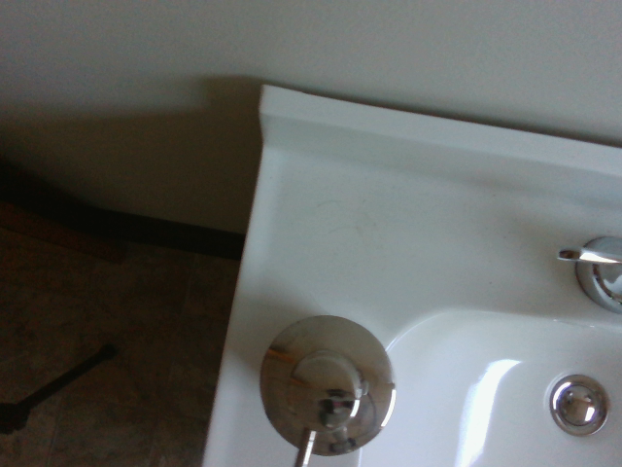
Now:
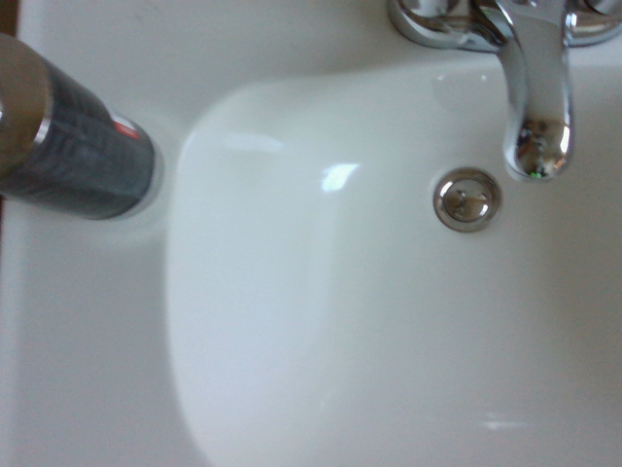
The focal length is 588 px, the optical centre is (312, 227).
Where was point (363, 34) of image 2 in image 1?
[553, 286]
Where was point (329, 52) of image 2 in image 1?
[521, 294]
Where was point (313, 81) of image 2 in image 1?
[503, 316]
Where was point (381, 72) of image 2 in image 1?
[563, 321]
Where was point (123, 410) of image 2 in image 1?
out of view
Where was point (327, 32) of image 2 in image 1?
[521, 277]
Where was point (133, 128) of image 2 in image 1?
hidden
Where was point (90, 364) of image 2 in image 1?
out of view
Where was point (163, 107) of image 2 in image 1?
[371, 313]
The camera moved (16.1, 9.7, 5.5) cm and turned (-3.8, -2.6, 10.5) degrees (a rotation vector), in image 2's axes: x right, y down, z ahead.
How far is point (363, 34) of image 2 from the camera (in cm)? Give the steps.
Match in image 1: (553, 286)
Lens distortion: small
Without the rotation = (553, 286) rotated by (3.8, 2.6, -10.5) degrees = (587, 200)
Shift in x = 587 − 363 = 224 px
Pixels from centre = 587 − 312 = 275 px
Depth = (focal length × move right − pixels from centre × move ahead) / shift = (588 × 16.1 − 275 × 5.5) / 224 = (9466.8 − 1512.5) / 224 = 7954.3 / 224 = 35.5 cm
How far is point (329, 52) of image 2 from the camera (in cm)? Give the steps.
Match in image 1: (521, 294)
Lens distortion: small
Without the rotation = (521, 294) rotated by (3.8, 2.6, -10.5) degrees = (556, 214)
Shift in x = 556 − 329 = 227 px
Pixels from centre = 556 − 312 = 244 px
Depth = (focal length × move right − pixels from centre × move ahead) / shift = (588 × 16.1 − 244 × 5.5) / 227 = (9466.8 − 1342) / 227 = 8124.8 / 227 = 35.8 cm
